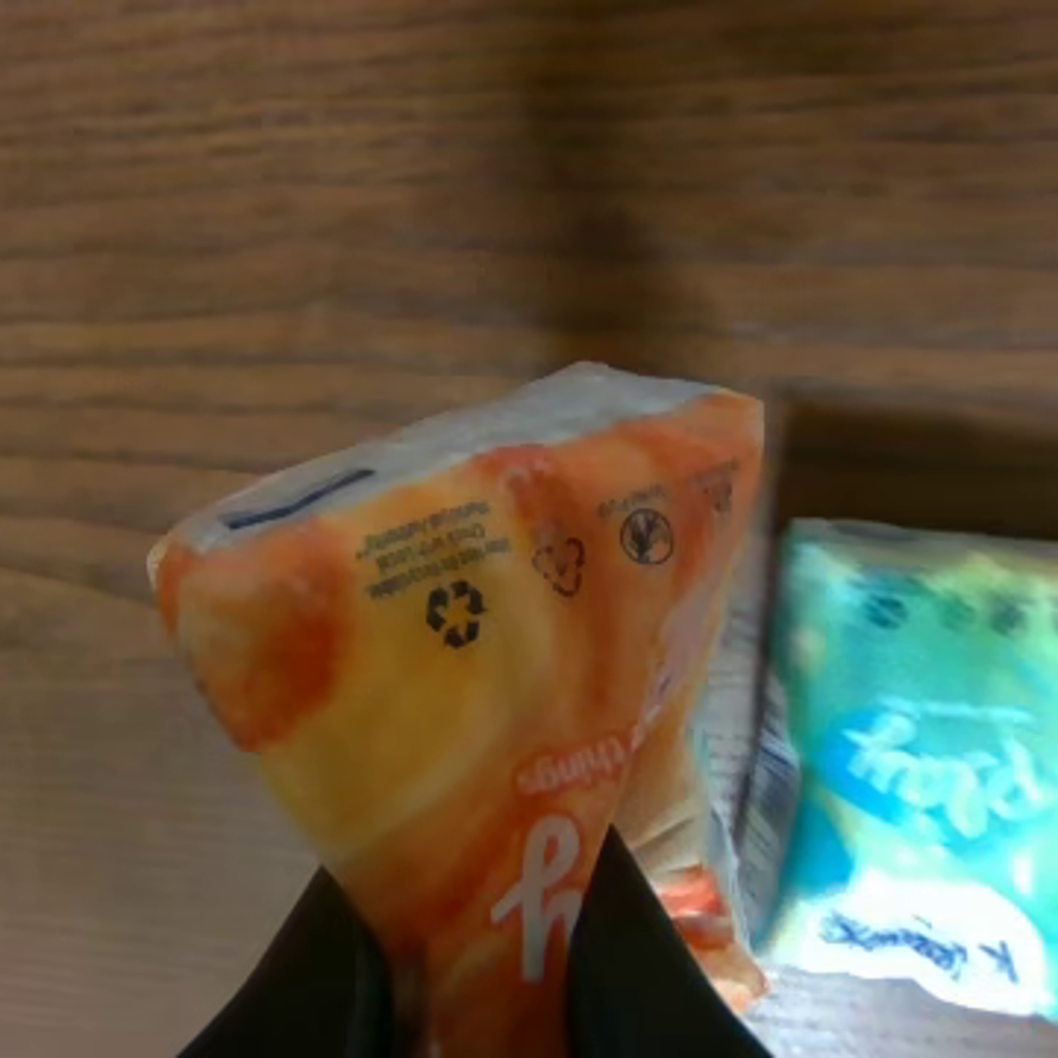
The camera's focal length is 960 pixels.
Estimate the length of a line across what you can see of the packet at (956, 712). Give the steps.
Real size ≈ 6.9 cm
Endpoints: (909, 978), (987, 539)
Size in the image = √((987 − 909)² + (978 − 539)²) = 446 px
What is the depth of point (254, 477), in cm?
18.7
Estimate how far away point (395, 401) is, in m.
0.177
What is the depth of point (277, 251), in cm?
17.5
